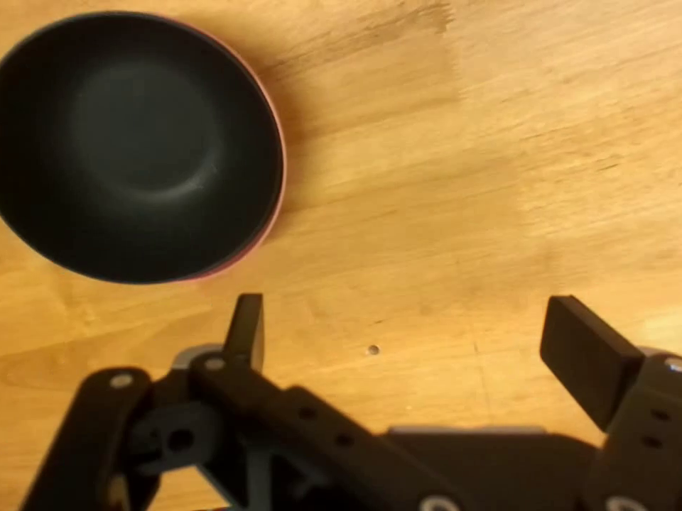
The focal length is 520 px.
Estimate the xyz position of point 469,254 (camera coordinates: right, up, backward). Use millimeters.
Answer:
(96, 1, -401)

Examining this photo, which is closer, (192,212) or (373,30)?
(373,30)

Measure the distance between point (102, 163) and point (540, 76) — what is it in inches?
12.11

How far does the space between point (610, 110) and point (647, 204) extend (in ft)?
0.24

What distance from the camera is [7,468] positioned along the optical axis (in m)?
0.54

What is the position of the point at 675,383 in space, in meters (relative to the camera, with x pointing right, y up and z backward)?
(0.070, -0.027, -0.114)

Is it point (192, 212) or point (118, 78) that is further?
point (192, 212)

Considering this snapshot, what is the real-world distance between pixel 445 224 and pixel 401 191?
1.63 inches

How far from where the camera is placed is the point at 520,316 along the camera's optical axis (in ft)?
1.38

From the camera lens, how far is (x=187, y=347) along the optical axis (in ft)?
1.50

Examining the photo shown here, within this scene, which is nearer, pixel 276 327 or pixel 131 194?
pixel 131 194

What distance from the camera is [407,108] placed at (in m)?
0.36

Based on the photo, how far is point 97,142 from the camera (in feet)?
1.19

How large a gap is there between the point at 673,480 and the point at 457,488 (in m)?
0.03

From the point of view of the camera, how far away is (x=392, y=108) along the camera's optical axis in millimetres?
363

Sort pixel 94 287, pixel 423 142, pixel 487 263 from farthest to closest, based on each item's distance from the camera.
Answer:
pixel 94 287 → pixel 487 263 → pixel 423 142

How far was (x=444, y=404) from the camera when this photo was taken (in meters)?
0.46

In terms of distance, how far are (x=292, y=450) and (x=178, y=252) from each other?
12.08 inches

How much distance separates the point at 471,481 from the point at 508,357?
0.37 meters

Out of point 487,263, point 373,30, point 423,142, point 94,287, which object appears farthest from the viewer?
point 94,287

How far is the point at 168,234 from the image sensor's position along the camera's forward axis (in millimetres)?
379

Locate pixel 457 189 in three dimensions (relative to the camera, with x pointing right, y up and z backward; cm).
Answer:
(8.3, 4.8, -38.2)

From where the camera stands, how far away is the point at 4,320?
46.2 centimetres
